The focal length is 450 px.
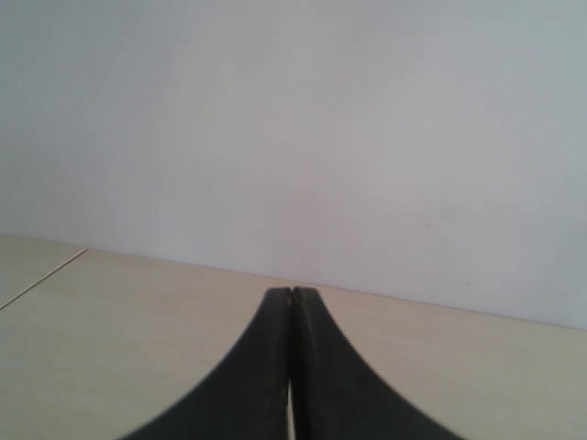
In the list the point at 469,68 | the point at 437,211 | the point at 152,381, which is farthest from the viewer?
the point at 437,211

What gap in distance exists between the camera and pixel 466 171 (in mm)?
622

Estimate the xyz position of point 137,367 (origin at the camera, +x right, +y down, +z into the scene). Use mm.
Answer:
(-163, 177, 480)

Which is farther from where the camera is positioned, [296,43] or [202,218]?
[202,218]

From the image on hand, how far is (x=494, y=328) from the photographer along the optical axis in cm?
65.9

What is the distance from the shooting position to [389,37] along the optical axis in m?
0.575

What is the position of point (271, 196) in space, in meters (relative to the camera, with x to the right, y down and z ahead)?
(-0.031, -0.004, 0.668)

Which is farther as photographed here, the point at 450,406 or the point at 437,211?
the point at 437,211

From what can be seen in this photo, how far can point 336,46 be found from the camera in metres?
0.584

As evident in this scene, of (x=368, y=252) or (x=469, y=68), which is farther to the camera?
(x=368, y=252)

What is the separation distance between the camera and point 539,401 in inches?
20.03

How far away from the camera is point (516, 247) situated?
2.148ft

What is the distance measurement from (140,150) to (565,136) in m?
0.584

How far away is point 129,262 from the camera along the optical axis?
71.6cm

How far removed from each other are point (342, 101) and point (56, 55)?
398 mm

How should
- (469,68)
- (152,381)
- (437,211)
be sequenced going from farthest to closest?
1. (437,211)
2. (469,68)
3. (152,381)

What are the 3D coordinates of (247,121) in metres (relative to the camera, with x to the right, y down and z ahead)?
(-0.063, -0.109, 0.633)

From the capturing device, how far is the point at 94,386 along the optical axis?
445 millimetres

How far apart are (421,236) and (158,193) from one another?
399 mm

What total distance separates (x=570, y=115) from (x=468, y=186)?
0.497ft

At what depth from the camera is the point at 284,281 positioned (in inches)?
28.13

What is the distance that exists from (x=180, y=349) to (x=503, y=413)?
14.05 inches

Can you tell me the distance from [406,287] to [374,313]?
2.84 inches
